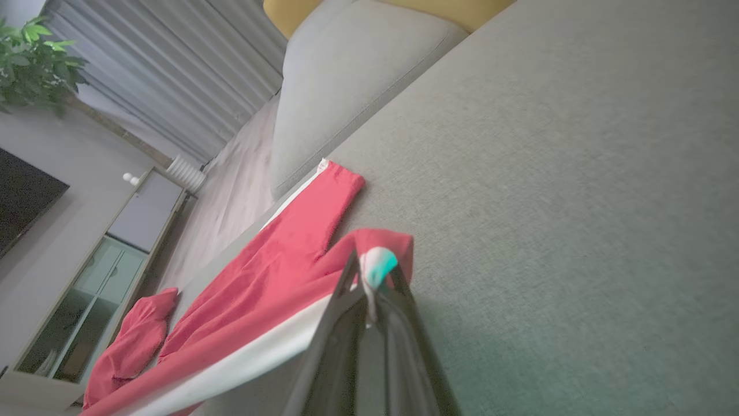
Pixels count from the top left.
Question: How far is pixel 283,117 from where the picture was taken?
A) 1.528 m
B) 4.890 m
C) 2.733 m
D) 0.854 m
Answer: D)

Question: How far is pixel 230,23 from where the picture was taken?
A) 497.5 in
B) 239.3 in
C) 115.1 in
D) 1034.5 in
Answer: C)

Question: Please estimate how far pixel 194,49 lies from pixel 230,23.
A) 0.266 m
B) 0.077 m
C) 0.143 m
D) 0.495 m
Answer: D)

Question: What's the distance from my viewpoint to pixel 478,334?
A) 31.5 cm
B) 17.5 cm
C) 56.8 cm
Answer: B)

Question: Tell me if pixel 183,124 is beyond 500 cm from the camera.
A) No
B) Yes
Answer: A)

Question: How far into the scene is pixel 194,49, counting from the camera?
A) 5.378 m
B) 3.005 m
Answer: B)

